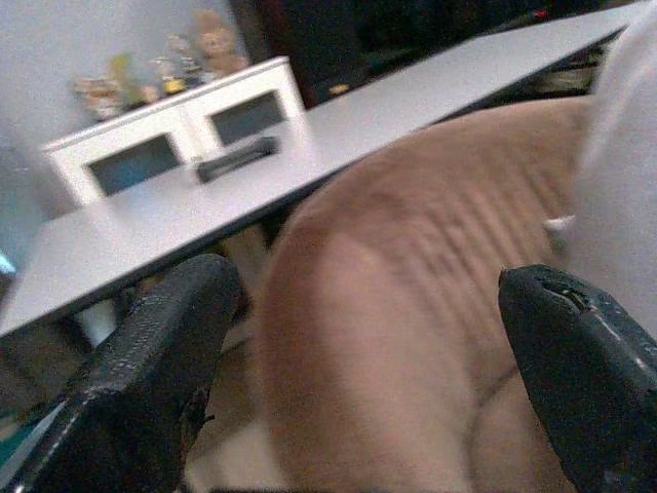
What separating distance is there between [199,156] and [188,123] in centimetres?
9.4

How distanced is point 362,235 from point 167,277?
0.473m

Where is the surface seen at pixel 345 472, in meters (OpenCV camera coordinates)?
(0.008, 0.187, 0.345)

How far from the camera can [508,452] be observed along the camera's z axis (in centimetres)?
54.8

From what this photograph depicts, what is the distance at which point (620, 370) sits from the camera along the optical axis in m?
0.062

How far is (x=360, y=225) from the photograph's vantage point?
0.558 metres

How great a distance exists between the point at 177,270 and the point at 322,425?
31.9 centimetres

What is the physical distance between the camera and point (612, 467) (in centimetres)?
6.5

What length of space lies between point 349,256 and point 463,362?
0.230 metres

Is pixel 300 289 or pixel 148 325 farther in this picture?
pixel 300 289

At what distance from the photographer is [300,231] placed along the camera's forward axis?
1.825 feet

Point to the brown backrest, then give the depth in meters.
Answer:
[412,278], 0.556 meters

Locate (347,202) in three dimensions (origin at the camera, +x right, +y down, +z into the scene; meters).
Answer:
(0.017, -0.061, 0.580)

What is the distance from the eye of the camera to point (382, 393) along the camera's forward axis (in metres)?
0.400

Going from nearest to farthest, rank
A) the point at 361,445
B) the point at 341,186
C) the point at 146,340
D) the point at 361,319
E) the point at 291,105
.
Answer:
1. the point at 146,340
2. the point at 361,445
3. the point at 361,319
4. the point at 341,186
5. the point at 291,105

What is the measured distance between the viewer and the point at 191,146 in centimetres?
118.5

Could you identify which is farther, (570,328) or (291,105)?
(291,105)

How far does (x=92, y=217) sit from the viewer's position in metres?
0.933
